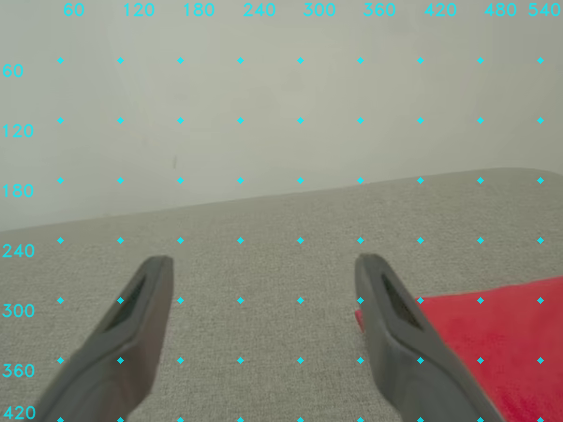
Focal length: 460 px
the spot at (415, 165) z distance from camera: 61.0 cm
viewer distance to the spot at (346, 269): 33.5 cm
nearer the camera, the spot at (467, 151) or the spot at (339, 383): the spot at (339, 383)
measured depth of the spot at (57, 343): 29.3 cm
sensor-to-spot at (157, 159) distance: 60.1 cm
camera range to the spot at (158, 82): 55.7 cm
